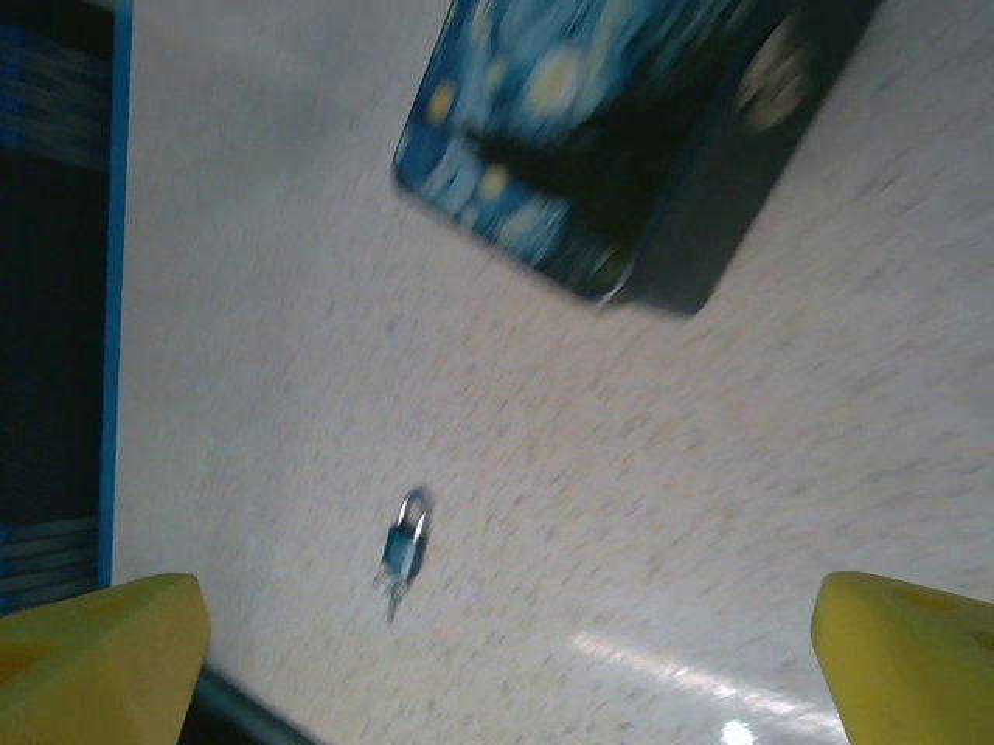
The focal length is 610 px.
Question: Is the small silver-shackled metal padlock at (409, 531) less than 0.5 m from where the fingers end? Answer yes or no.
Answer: Yes.

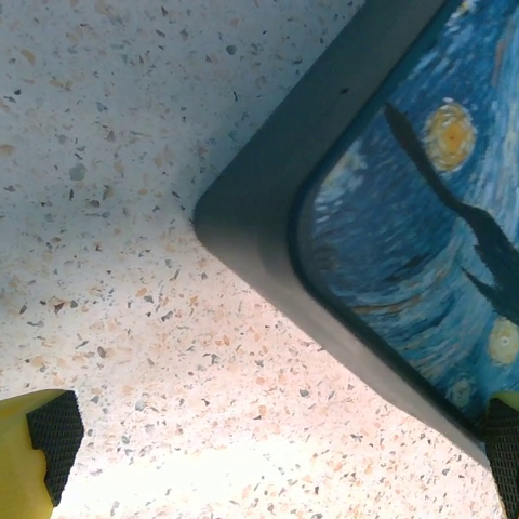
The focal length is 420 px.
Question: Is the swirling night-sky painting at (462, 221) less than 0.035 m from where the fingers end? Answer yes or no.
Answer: No.

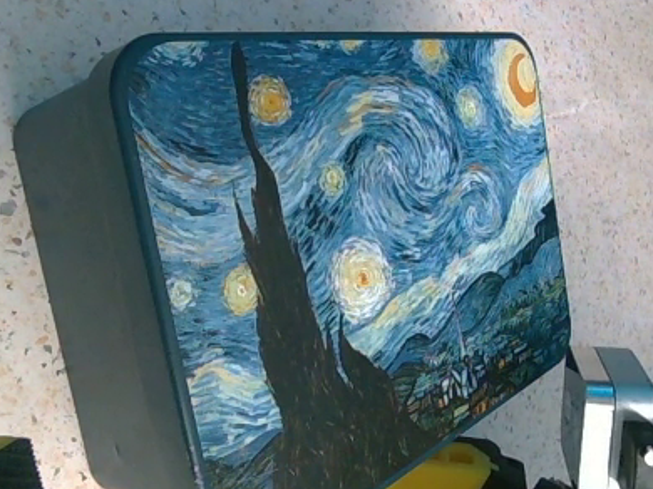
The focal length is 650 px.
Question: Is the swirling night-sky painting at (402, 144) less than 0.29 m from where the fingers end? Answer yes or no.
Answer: Yes.

